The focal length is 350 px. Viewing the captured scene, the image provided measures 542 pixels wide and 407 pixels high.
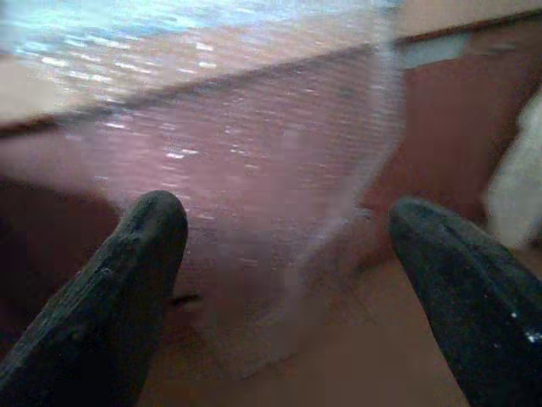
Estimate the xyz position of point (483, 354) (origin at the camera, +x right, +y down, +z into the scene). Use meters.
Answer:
(0.041, 0.030, 0.067)

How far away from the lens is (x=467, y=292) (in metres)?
0.07

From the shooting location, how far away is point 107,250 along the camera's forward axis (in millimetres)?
70

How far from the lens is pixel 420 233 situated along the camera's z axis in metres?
0.09

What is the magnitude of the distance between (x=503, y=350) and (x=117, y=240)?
77 millimetres

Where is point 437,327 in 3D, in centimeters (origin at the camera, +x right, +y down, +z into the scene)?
(3.9, 3.0, 8.3)

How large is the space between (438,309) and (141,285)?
0.221ft

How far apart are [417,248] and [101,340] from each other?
7.3 cm

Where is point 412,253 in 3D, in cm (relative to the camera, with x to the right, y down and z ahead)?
(3.6, 1.3, 9.0)

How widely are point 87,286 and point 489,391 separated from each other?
78 mm

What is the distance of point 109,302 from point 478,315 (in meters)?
0.07

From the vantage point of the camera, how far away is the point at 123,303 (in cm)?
6.4

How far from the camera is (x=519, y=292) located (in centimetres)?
6.1

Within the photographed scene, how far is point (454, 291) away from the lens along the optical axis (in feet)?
0.24

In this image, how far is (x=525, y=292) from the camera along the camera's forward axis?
0.06 metres

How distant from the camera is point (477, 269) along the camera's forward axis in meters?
0.07

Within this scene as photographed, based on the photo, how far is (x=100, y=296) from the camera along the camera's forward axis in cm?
6.1
